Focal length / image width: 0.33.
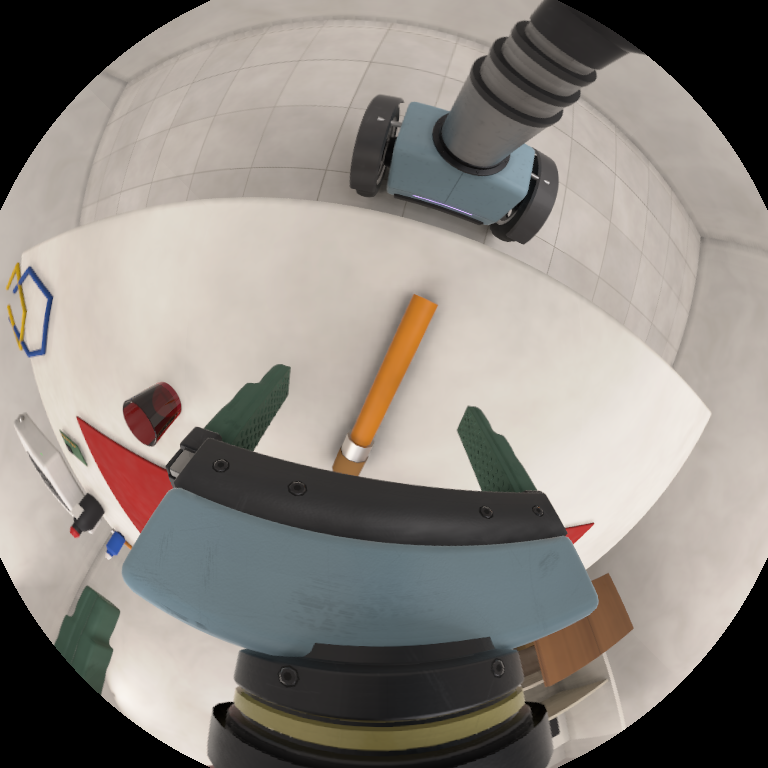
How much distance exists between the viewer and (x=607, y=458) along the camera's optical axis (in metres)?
0.274

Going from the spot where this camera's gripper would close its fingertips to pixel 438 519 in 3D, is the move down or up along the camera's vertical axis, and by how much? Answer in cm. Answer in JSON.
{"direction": "down", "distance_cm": 2.3}

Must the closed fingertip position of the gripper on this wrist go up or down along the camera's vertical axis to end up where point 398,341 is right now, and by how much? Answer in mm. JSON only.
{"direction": "up", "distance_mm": 41}

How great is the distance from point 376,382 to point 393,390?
1.4 centimetres

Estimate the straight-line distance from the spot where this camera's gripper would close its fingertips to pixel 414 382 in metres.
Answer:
0.069

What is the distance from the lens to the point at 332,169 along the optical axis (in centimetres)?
68.2

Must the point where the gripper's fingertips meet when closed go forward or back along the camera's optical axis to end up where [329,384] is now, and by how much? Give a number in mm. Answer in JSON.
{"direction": "forward", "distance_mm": 61}

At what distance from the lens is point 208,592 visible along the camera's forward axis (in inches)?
0.98

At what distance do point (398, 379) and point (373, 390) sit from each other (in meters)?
0.022

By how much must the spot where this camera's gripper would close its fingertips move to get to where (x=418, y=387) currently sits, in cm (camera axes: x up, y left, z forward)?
(0.7, -3.3, 6.4)

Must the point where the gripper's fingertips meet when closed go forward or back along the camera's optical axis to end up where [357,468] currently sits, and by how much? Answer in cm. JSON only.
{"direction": "forward", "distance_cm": 7.0}

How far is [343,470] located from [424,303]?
0.159 m

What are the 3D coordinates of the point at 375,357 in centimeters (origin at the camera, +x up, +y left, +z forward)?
(2.1, 0.7, 20.4)

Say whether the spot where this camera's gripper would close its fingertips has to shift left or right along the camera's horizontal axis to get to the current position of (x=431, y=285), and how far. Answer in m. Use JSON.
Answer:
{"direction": "right", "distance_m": 0.039}

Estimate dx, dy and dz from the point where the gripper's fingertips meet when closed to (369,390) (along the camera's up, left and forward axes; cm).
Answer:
(0.5, 0.9, 6.4)

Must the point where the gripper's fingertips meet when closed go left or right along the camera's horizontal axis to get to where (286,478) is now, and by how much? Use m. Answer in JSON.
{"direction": "left", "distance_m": 0.021}

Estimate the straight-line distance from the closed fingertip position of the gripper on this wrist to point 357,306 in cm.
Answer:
7.9

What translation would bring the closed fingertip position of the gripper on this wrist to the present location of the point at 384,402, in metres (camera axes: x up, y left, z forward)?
(-0.004, -0.003, 0.045)

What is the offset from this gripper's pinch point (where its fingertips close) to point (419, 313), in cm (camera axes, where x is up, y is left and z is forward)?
(5.9, -2.8, 1.7)

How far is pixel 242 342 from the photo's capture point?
0.195 meters
